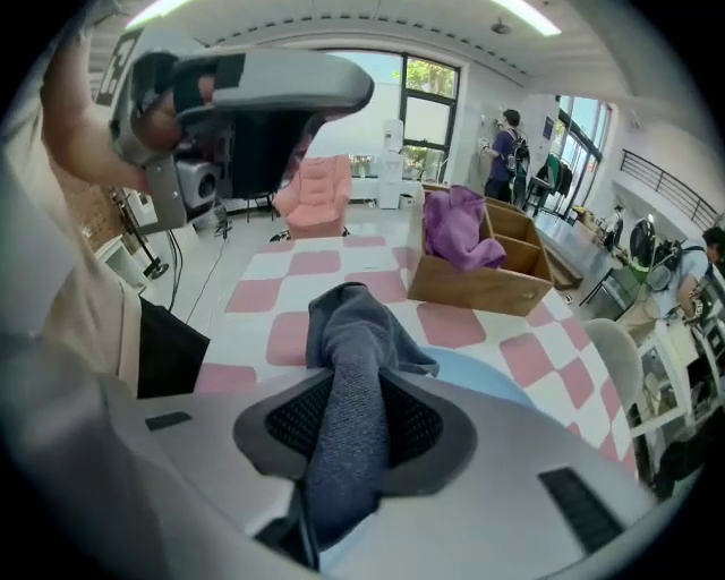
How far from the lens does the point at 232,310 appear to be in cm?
20.3

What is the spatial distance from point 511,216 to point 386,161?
254.6cm

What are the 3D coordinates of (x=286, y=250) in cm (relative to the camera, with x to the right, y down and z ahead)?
(-13.9, -6.7, 30.4)

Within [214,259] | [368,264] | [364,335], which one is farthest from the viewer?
[214,259]

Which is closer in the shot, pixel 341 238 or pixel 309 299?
pixel 309 299

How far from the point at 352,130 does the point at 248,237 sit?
2.342 m

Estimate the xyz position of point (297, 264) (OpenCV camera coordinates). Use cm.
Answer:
(-10.4, -3.7, 27.6)

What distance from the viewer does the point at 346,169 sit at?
1.442 metres

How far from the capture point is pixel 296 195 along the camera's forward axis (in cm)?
147.7

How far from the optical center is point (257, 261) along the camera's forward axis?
28.2cm

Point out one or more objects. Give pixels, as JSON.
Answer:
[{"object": "dark blue cloth", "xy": [347, 340]}]

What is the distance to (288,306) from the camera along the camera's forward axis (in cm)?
21.4

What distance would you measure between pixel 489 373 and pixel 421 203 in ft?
0.691

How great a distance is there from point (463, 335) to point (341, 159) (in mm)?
1859

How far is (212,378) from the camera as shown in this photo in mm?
137

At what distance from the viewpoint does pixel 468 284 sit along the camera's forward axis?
187 millimetres

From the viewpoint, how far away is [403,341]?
0.120 m

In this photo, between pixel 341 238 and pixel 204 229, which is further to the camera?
pixel 204 229
